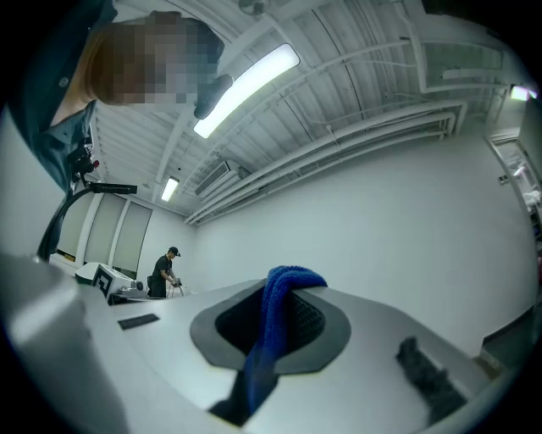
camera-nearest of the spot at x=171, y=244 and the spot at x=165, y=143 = The spot at x=165, y=143.
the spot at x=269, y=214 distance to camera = 2.01 metres.
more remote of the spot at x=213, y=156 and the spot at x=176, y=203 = The spot at x=176, y=203.
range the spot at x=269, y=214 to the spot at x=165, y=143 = 2.06 metres.
